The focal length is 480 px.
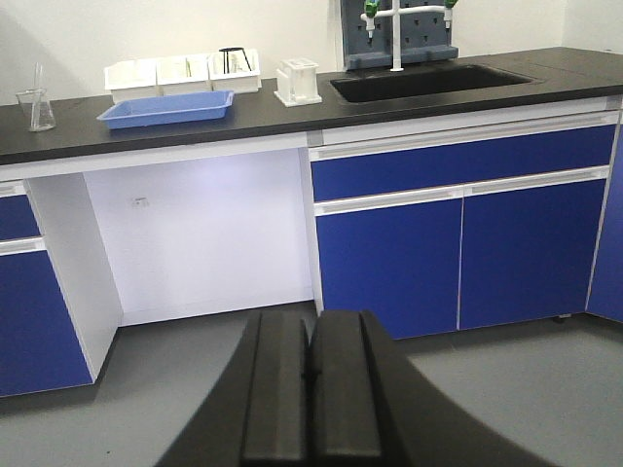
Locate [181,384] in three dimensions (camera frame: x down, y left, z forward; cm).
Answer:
(49.5, 38.5, 143.8)

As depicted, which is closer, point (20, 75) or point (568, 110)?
point (568, 110)

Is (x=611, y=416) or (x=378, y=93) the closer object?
(x=611, y=416)

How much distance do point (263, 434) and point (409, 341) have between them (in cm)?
149.4

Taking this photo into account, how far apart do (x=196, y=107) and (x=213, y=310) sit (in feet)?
2.398

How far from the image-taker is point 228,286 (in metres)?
1.687

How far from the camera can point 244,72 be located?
58.80 inches

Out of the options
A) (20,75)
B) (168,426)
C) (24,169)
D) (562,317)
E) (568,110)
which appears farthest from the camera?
(20,75)

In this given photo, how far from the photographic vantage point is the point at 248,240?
162.8cm

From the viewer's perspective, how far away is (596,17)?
1654 millimetres

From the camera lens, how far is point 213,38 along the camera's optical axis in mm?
1711

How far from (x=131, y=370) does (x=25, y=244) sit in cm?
54.7

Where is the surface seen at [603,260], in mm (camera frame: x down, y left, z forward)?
(117, -814, 1357)

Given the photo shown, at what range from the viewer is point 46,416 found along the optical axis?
4.492 ft

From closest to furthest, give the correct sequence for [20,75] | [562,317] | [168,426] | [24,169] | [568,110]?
[24,169] → [568,110] → [168,426] → [562,317] → [20,75]

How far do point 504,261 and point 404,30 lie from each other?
913 mm

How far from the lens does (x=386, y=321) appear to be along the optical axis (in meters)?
1.380

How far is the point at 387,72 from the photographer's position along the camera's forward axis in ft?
5.442

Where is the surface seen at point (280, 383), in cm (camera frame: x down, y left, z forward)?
(2.9, 0.5, 8.5)

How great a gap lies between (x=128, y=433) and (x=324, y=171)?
86.4 centimetres

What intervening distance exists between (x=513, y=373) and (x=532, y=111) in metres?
0.705

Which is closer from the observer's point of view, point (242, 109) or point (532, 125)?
point (532, 125)

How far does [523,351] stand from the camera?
1.408m
